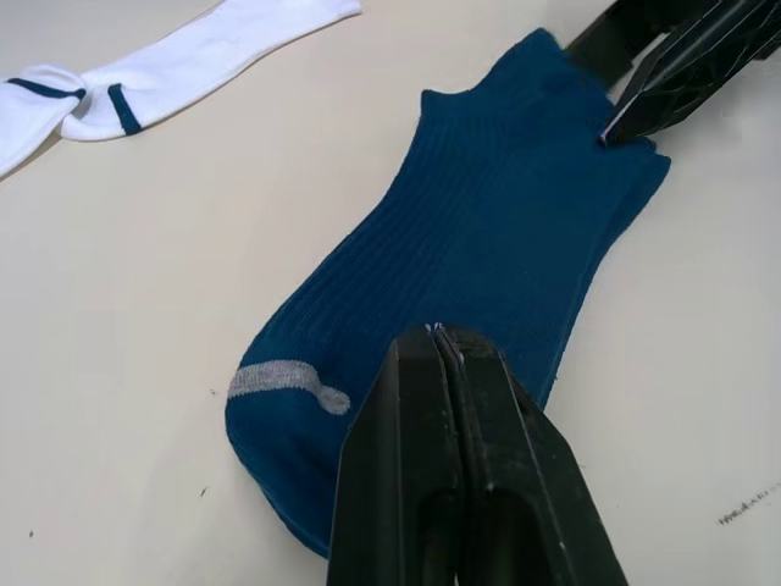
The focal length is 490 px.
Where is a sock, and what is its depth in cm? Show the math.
Location: (494, 225)
Edges: (349, 235), (553, 376)
Span in pixels = √((553 - 349)² + (376 - 235)²) = 248 px
Physical span ≈ 7.5 cm
Depth = focal length × physical span / span in pixels = 490 × 7.5 / 248 = 14.8 cm
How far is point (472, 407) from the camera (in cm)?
6.6
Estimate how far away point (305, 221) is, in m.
0.187
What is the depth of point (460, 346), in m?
0.079
